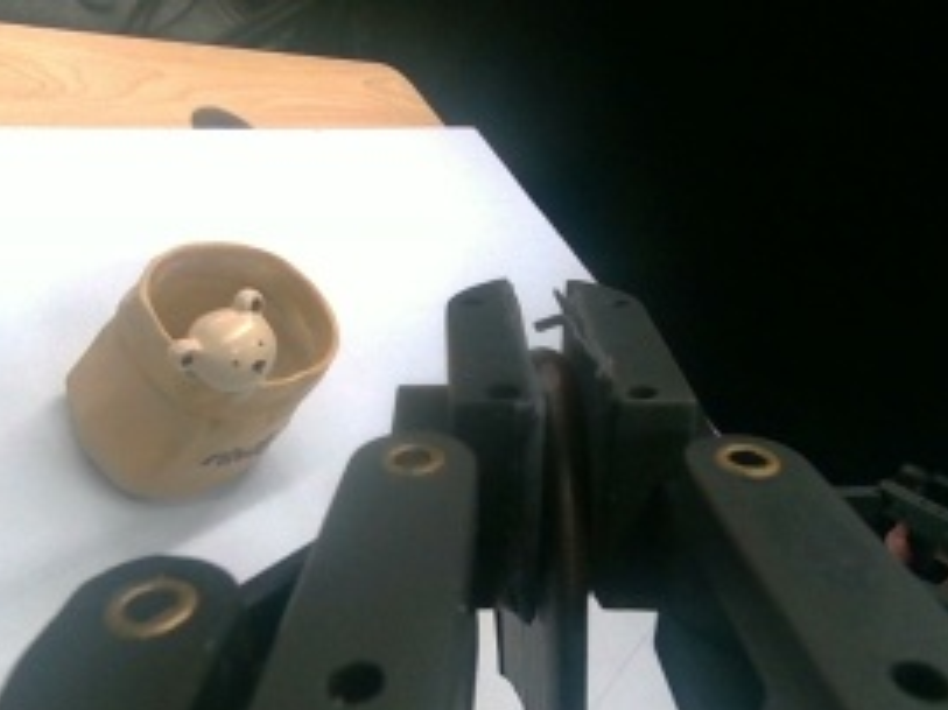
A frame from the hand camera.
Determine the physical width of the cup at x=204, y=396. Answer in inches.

2.8 inches

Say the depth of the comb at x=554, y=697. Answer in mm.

98 millimeters

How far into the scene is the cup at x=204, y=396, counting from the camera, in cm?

25.5 centimeters

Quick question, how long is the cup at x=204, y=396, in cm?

10.6 centimeters

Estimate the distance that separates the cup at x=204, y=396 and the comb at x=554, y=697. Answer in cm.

19.4 centimeters

